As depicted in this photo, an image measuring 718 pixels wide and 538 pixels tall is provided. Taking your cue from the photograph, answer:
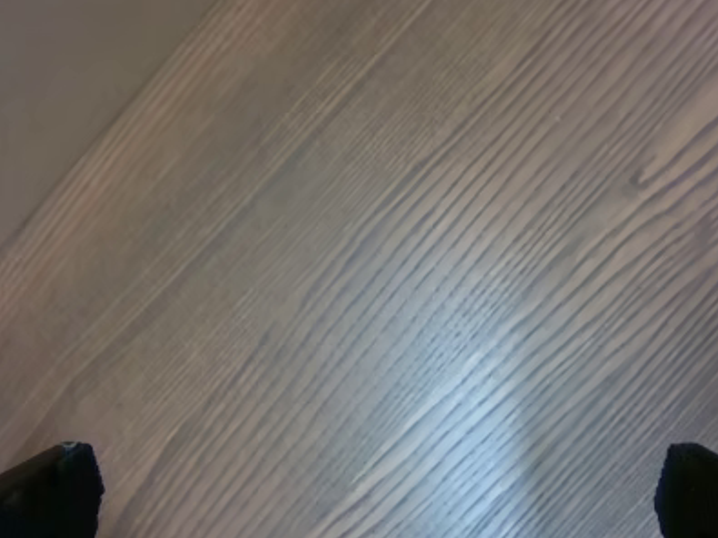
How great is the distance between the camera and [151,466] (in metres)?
0.446

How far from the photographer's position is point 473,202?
0.407 meters

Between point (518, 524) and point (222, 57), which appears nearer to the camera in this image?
point (518, 524)

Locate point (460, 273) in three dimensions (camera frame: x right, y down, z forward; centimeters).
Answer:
(6.9, 0.3, 39.9)

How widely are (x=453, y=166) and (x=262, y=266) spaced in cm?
16.1

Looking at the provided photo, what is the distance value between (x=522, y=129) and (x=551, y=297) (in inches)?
4.69

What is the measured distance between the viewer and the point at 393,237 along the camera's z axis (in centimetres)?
42.1

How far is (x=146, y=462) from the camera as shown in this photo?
0.448 metres

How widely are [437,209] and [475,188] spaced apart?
0.099ft

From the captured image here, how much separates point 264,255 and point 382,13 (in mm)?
213

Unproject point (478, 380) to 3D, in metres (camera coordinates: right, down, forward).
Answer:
(0.078, 0.072, 0.381)

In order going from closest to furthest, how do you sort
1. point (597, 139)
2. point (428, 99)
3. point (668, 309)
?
point (668, 309) → point (597, 139) → point (428, 99)

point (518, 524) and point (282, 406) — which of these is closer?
point (518, 524)

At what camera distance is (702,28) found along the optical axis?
381mm

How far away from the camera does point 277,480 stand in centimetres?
41.1

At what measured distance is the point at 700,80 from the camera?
0.374m

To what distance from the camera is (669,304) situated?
0.353 m

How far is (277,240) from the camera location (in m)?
0.451

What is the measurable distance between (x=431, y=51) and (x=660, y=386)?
11.10 inches

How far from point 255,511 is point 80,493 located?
347 millimetres

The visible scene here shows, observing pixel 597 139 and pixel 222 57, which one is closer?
pixel 597 139

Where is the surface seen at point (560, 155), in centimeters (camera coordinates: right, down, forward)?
(13.6, -7.7, 39.4)

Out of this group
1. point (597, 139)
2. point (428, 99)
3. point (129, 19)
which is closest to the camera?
point (597, 139)
